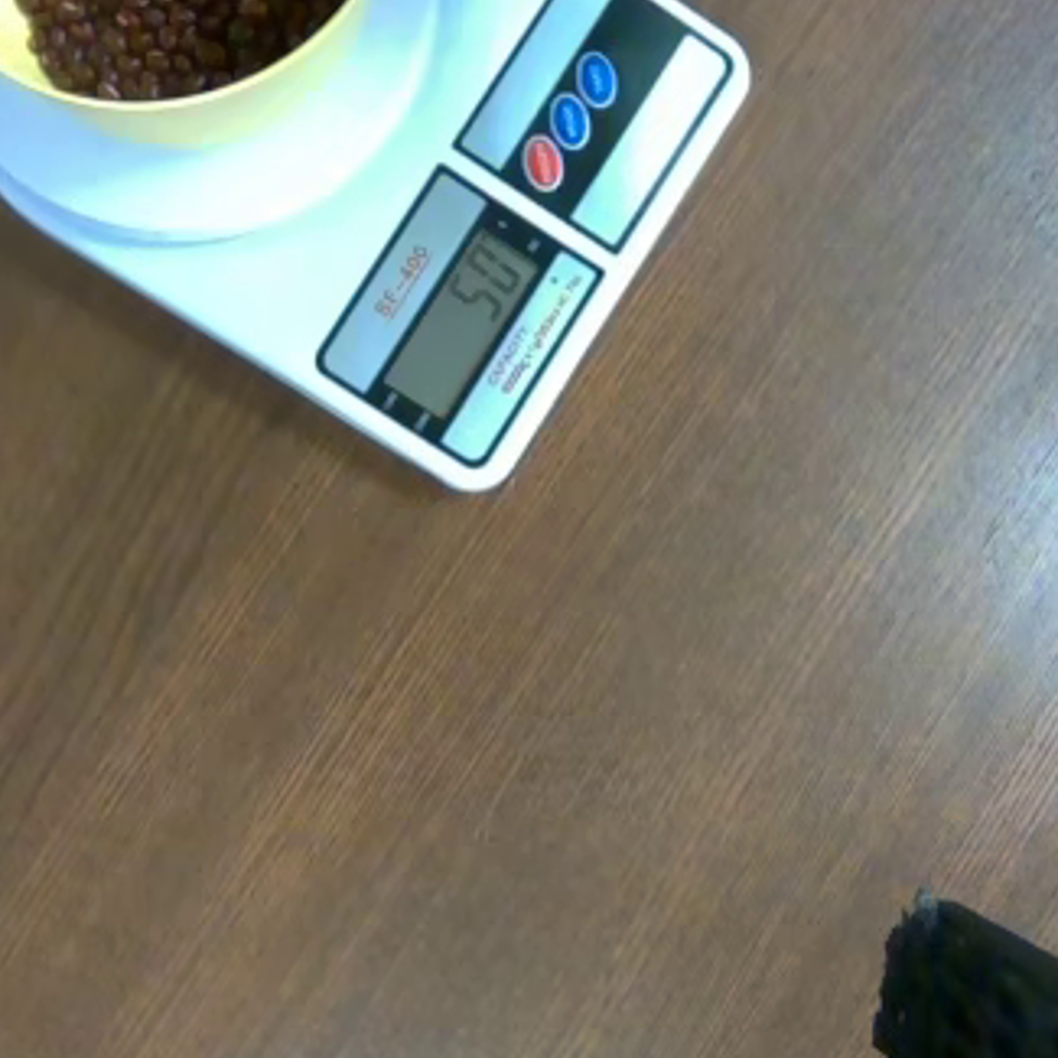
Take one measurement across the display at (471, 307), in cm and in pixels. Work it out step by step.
Real span ≈ 5.2 cm
Endpoints: (411, 403), (511, 247)
Apparent span = √((511 − 411)² + (403 − 247)²) = 185 px
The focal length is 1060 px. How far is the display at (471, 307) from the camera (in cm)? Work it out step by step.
Distance from the camera = focal length × real span / apparent span = 1060 × 5.2 / 185 = 29.8 cm
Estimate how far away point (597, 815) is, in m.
0.301
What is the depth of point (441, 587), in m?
0.308
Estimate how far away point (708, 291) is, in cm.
31.2
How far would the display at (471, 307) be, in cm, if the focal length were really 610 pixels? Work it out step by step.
Distance from the camera = focal length × real span / apparent span = 610 × 5.2 / 185 = 17.1 cm
